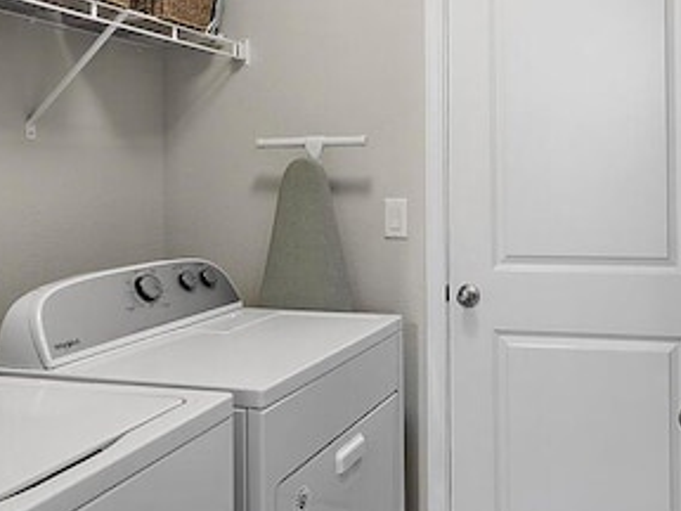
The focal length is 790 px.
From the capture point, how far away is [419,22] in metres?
2.28

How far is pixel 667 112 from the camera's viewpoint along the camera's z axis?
6.71 feet

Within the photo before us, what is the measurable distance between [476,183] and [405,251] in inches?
11.8

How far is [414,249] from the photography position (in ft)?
7.78

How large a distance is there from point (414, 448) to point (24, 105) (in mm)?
1441

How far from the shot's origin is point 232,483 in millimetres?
1516

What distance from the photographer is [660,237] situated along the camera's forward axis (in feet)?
6.88

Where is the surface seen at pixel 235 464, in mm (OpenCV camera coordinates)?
(-178, 371, 1530)

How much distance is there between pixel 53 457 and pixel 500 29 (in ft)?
5.23

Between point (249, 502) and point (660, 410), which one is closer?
point (249, 502)

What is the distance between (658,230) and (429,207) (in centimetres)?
67

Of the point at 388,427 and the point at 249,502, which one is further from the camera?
the point at 388,427

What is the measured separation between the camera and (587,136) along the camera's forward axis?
7.01ft

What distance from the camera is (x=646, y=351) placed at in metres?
2.14

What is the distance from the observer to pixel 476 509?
2396 mm

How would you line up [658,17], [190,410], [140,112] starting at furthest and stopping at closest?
[140,112], [658,17], [190,410]

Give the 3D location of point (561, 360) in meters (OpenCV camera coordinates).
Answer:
(0.64, 0.30, 2.25)

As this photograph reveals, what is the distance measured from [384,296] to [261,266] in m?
0.42

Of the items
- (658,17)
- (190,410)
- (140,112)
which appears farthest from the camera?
(140,112)

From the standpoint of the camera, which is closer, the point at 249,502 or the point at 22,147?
the point at 249,502

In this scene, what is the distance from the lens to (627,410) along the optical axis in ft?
7.16

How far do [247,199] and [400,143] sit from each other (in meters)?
0.55

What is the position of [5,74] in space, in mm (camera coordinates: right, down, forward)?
(-818, -460, 2088)
